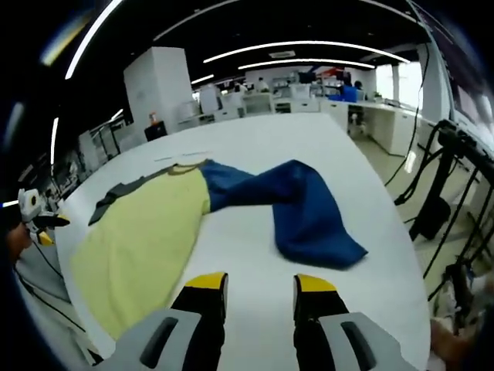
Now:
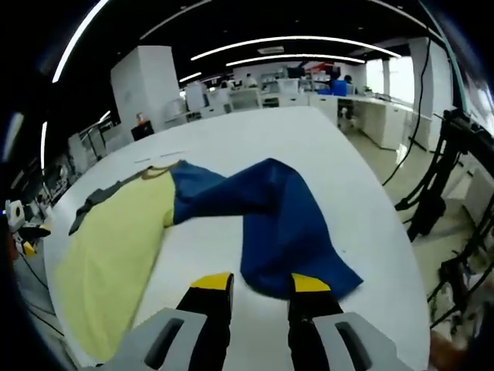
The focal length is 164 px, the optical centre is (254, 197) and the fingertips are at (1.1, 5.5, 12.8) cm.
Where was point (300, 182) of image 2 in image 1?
[319, 178]
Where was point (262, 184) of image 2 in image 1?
[287, 180]
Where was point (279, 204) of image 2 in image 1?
[303, 196]
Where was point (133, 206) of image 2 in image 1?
[166, 197]
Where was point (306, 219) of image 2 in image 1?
[324, 207]
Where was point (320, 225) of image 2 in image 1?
[335, 212]
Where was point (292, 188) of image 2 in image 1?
[312, 183]
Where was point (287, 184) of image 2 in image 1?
[308, 180]
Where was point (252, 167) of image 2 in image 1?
[279, 166]
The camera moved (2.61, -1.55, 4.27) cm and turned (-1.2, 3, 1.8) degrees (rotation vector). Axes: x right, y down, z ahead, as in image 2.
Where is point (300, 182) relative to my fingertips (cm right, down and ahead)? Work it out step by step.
Same point in image 1: (319, 178)
Lens distortion: small
Corrected for the turn = (319, 178) rotated by (1.2, -3, -1.8) degrees = (309, 173)
Parallax in x = 309 - 300 = 9 px, too small to triangulate
Depth by eye ≈ 16.6 cm
Right of the camera ≈ 4.8 cm
Down from the camera ≈ -1.6 cm
From the fingertips = (right, down, depth) - fingertips = (4.8, -1.6, 16.6) - (1.1, 5.5, 12.8) = (3.7, -7.1, 3.8) cm
Between the fingers? no
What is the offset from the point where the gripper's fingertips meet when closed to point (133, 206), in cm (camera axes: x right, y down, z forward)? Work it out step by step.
Same point in image 1: (166, 197)
Lens distortion: too large to triangulate
Depth by eye ≈ 22.5 cm
Right of the camera ≈ -20.6 cm
Down from the camera ≈ 1.6 cm
From the fingertips = (right, down, depth) - fingertips = (-20.6, 1.6, 22.5) - (1.1, 5.5, 12.8) = (-21.7, -3.9, 9.7) cm
Between the fingers? no
